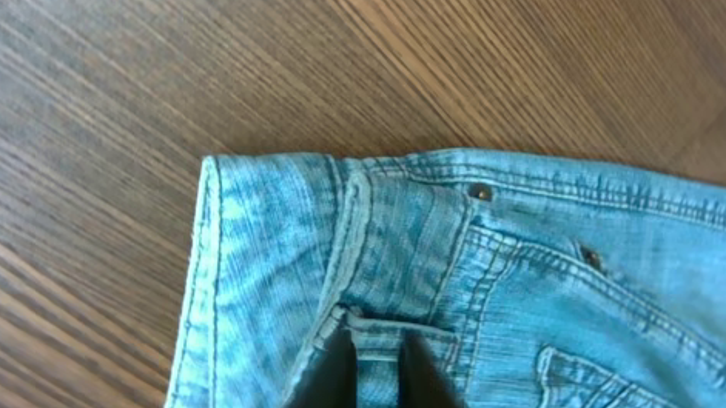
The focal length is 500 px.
Work out how far the surface at (420, 280) is from the surface at (444, 188). Measure in cm. Answer in JSON.
Answer:
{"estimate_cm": 3.5}
Along the viewing direction, how far away is the surface at (507, 385), in cm? Answer in JSON.
Answer:
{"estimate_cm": 21.0}
Give me the range from the camera to the surface at (278, 268). Measure in cm. Answer in JSON.
Answer:
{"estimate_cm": 16.6}
I need to know: is the surface at (444, 188) over 10cm from the camera? Answer in JSON.
Answer:
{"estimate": true}
How far is the surface at (420, 280) from where the picture was taken, in cm? Answer in JSON.
Answer:
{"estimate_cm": 18.3}
How far is it from the surface at (463, 233) over to the surface at (278, 268), in cm? Answer in JSON.
Answer:
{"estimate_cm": 6.7}
How far does the surface at (461, 13) sit from the surface at (460, 334), in cm? Answer in JSON.
Answer:
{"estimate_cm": 12.0}
